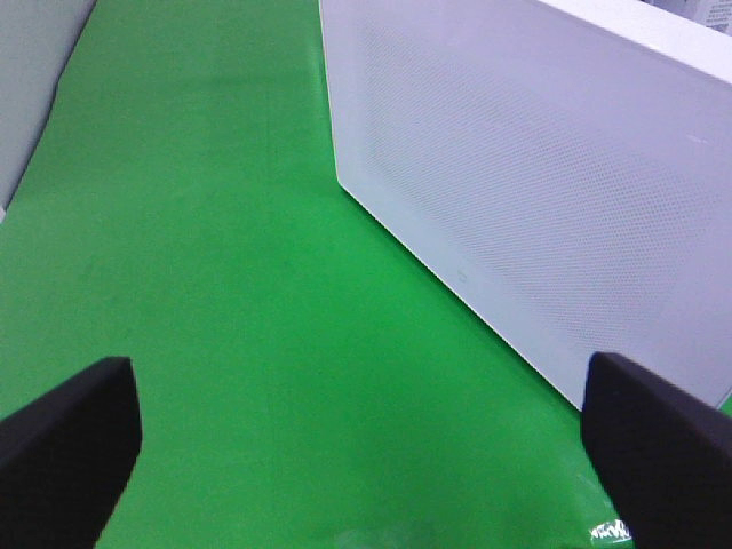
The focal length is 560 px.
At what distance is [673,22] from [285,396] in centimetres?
32.0

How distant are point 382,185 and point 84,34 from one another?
1.922 ft

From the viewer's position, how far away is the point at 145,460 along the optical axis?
1.243 feet

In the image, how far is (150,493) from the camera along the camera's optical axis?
1.193ft

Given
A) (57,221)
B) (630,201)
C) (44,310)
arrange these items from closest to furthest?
1. (630,201)
2. (44,310)
3. (57,221)

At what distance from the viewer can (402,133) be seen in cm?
37.8

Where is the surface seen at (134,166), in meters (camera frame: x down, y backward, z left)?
(-0.086, -0.589, 0.238)

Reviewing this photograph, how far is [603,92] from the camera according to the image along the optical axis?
0.742 ft

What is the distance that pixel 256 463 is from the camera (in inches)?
14.69

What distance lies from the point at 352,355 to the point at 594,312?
0.18 m

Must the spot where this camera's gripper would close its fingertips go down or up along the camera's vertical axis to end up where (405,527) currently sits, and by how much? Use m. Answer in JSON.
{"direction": "down", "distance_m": 0.135}

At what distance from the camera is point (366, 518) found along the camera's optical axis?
1.136 feet

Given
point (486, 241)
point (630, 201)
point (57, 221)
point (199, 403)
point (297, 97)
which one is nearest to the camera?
point (630, 201)

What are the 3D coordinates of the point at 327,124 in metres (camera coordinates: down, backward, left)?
(-0.137, -0.619, 0.040)

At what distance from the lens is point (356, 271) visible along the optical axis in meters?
0.48

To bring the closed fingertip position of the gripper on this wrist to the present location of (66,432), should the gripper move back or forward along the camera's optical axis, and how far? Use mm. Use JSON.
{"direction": "back", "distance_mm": 28}

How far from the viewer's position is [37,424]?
0.290ft

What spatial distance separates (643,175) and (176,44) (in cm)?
68.3

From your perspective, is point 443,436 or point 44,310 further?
point 44,310

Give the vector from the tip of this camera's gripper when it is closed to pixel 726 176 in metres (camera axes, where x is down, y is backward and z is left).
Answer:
(-0.057, -0.079, -0.127)

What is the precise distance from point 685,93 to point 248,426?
0.32 m

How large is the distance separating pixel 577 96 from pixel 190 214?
1.285ft

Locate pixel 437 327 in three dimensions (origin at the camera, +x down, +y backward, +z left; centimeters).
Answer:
(6.0, -43.5, -5.7)

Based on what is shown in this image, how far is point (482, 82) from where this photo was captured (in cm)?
28.5

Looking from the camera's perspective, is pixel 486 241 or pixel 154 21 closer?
pixel 486 241

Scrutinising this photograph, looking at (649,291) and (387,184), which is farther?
(387,184)

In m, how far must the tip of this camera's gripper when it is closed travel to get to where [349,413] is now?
0.28
